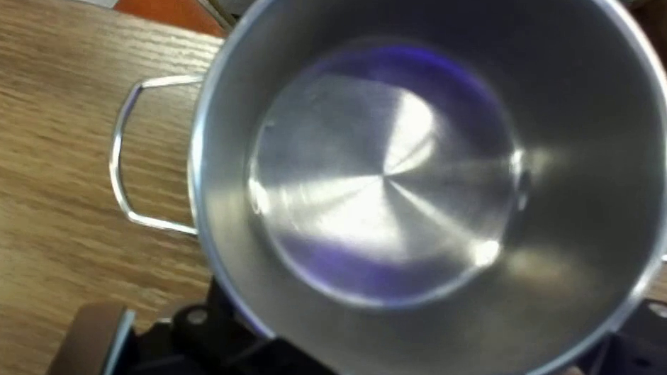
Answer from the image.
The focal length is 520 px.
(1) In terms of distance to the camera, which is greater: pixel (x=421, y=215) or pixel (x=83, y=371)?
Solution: pixel (x=421, y=215)
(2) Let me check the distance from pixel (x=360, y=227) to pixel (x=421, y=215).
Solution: 19 mm
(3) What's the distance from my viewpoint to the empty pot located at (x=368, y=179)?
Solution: 163 mm
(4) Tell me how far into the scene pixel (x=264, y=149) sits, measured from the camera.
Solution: 159 mm
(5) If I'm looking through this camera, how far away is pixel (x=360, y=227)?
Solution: 161 mm
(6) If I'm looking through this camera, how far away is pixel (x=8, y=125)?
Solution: 183 mm
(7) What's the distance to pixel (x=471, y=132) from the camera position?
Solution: 160 mm
